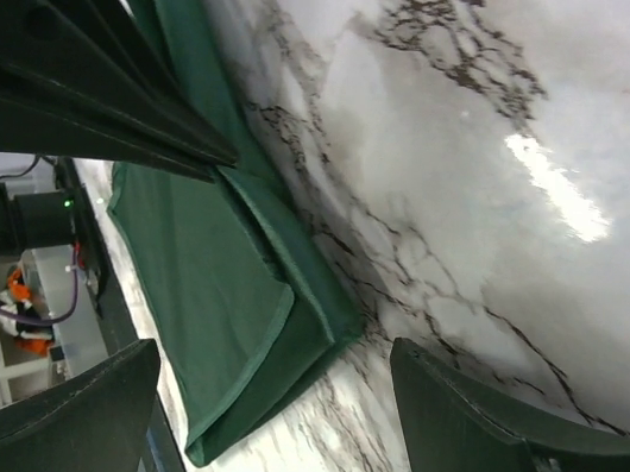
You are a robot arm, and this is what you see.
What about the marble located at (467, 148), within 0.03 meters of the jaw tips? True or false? False
